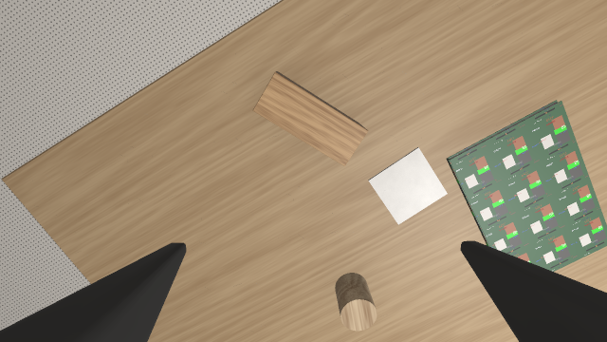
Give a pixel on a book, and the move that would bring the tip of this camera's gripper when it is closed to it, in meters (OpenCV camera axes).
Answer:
(532, 190), offset (0.297, -0.001, 0.365)

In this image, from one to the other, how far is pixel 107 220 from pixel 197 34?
669 mm

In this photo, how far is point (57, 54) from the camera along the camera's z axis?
101.5 centimetres

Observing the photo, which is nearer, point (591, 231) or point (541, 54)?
point (541, 54)

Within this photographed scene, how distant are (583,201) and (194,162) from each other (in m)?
0.52

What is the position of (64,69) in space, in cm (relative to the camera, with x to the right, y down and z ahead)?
(-65.2, -27.6, 102.6)

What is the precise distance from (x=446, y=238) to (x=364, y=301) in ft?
0.49

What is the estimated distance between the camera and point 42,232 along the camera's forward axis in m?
1.15

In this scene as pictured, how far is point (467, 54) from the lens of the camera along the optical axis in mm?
459

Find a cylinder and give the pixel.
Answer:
(355, 302)

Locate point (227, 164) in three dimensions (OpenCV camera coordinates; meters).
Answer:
(-0.099, -0.008, 0.487)

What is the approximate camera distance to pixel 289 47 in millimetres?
451

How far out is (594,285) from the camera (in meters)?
0.55

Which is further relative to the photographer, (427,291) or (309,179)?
(427,291)

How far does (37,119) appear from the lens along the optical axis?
3.474ft

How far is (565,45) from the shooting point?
0.46 metres

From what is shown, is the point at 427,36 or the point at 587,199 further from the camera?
the point at 587,199

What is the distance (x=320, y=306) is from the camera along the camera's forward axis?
1.799 ft

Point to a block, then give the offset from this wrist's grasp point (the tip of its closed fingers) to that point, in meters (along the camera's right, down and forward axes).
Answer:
(310, 119), offset (0.000, -0.083, 0.274)

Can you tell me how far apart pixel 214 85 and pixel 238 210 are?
16.6cm

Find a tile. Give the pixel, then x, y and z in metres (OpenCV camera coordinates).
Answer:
(408,185), at (0.139, 0.020, 0.499)
